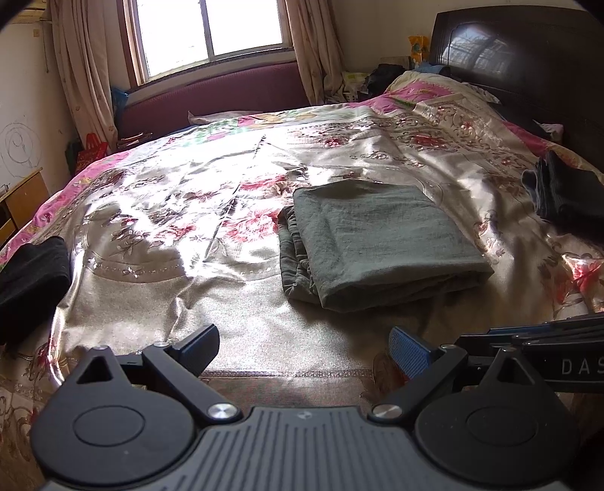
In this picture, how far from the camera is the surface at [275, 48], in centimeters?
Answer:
188.9
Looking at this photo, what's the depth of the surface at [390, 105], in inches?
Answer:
35.0
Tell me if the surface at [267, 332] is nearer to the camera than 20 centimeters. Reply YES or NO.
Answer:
NO
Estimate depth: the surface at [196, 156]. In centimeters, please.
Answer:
76.3
